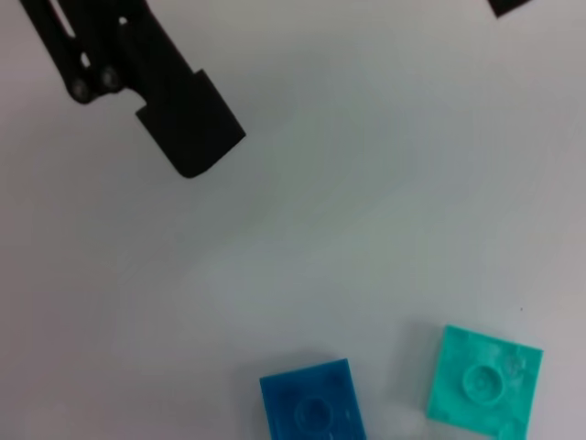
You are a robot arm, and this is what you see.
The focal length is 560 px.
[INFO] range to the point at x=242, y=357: 21 centimeters
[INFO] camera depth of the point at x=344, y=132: 22 centimeters
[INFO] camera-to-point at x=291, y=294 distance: 21 centimeters
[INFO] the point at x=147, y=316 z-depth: 22 centimeters
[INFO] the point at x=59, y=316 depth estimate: 22 centimeters
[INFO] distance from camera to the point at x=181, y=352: 21 centimeters
